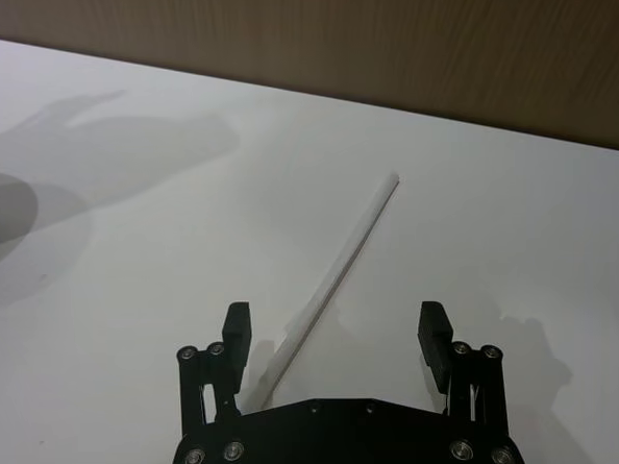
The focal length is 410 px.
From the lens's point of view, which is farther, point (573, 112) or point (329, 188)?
point (573, 112)

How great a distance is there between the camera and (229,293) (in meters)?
0.218

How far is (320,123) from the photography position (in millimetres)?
323

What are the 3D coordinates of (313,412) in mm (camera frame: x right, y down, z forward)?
(1, 50, 114)

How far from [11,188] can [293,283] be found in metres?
0.189

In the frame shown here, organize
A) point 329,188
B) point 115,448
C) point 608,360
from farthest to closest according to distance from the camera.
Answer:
1. point 329,188
2. point 608,360
3. point 115,448

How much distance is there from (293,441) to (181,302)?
0.124 meters

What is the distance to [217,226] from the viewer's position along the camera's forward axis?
0.809 feet

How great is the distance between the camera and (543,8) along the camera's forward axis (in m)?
0.269

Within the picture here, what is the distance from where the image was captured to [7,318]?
199 millimetres

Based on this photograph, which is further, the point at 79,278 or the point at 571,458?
the point at 79,278

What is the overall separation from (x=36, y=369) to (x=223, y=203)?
13.0 centimetres

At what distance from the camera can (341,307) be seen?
218mm

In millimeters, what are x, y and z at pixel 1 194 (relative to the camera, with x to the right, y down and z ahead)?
(-190, -23, 250)

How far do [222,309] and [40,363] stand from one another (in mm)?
85

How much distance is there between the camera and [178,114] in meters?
0.321

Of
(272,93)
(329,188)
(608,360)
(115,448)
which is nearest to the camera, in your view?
(115,448)

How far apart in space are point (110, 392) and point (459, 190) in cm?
24.0

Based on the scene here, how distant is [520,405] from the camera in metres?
0.189

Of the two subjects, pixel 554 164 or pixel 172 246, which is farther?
pixel 554 164

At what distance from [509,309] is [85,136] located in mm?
302

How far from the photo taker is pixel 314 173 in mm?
284

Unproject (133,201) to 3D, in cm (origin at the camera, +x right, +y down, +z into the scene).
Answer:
(-11.0, -1.9, 25.5)
